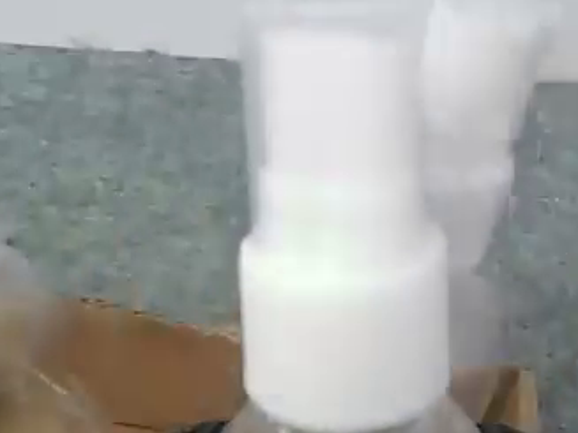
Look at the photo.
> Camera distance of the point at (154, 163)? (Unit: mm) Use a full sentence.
From the viewpoint of this photo, the point at (154, 163) is 408mm away.
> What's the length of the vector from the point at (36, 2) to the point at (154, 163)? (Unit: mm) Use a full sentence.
Going straight from the point at (36, 2) to the point at (154, 163) covers 124mm.
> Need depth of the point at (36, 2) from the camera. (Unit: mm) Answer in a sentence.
The distance between the camera and the point at (36, 2) comes out to 461mm.
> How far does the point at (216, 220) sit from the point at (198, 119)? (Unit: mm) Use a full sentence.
The direct distance between the point at (198, 119) and the point at (216, 220) works out to 74mm.
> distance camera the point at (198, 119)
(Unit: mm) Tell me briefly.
The point at (198, 119) is at a depth of 429mm.
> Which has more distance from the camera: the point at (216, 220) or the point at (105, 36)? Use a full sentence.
Between the point at (105, 36) and the point at (216, 220), the greater distance from the camera belongs to the point at (105, 36).
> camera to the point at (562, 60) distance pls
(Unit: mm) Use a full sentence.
From the viewpoint of this photo, the point at (562, 60) is 425mm away.
